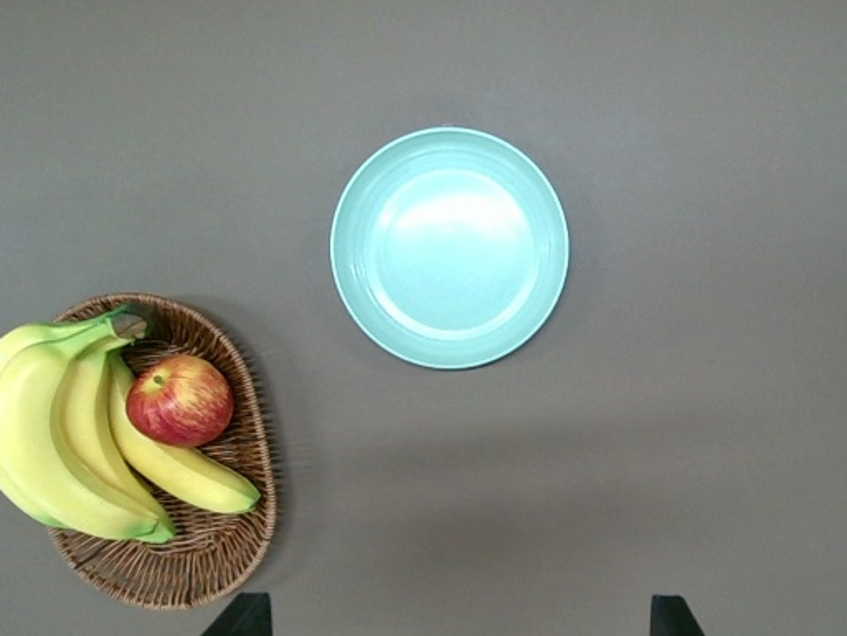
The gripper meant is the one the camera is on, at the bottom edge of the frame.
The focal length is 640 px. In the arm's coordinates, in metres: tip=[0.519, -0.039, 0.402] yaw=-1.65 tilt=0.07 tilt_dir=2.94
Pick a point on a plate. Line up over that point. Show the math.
Plate: at (449, 240)
Where the gripper would land: (496, 367)
Error right in the image: about -0.037 m
Error up in the image: about 0.110 m
Image right, in the arm's axes = (cos(yaw), sin(yaw)) = (cos(-1.65), sin(-1.65)) = (-0.079, -0.997)
Image up, in the arm's axes = (-sin(yaw), cos(yaw)) = (0.997, -0.079)
Move = error right * image right + error up * image up = -0.037 * (-0.079, -0.997) + 0.110 * (0.997, -0.079) = (0.113, 0.028) m
Target = tip + move = (0.519, -0.039) + (0.113, 0.028) = (0.632, -0.011) m
Length of the move = sqrt(0.113^2 + 0.028^2) = 0.116 m
Lined up to begin with (within 0.02 m)? 0.116 >= 0.02, so no
